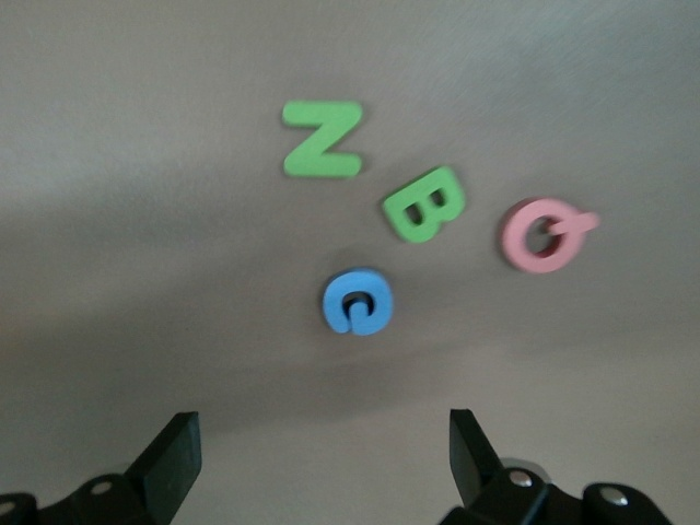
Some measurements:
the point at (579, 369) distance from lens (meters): 0.204
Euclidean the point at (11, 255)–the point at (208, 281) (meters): 0.096
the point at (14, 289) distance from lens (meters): 0.206
